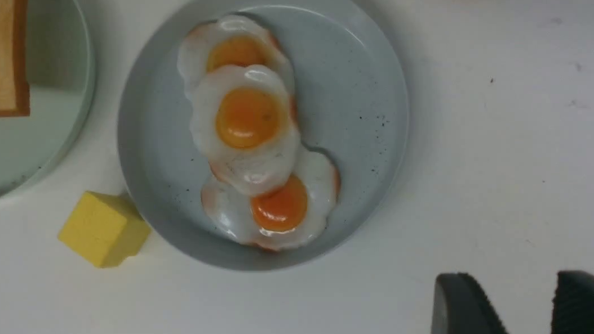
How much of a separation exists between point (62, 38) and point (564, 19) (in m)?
0.332

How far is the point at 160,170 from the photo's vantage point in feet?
1.124

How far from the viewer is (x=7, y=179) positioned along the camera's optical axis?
14.45 inches

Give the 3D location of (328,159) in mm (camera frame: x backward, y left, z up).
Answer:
(-319, -20, 5)

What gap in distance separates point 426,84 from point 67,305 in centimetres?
27.6

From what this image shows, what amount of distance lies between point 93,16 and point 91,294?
0.644 ft

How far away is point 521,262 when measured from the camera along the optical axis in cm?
28.8

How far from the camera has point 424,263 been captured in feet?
0.982

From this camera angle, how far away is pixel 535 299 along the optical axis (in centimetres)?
28.3

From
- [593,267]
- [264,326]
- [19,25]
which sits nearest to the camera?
[593,267]

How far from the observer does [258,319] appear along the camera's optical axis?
31.5 centimetres

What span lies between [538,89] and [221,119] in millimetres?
190

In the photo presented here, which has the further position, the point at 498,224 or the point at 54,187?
the point at 54,187

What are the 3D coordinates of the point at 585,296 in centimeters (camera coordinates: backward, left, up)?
(-10.5, -6.0, -2.7)

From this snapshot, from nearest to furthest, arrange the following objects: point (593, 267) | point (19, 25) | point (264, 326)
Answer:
1. point (593, 267)
2. point (264, 326)
3. point (19, 25)

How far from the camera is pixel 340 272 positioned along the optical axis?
30.9 cm

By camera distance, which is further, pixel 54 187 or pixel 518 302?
pixel 54 187

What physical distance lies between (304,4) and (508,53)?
0.427 ft

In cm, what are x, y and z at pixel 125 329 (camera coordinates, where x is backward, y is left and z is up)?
(-33.3, 11.2, -10.6)

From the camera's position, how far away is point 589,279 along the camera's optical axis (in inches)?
4.24

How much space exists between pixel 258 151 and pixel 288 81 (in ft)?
0.165

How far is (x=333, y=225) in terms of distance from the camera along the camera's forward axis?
310 mm

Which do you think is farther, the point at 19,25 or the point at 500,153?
the point at 19,25
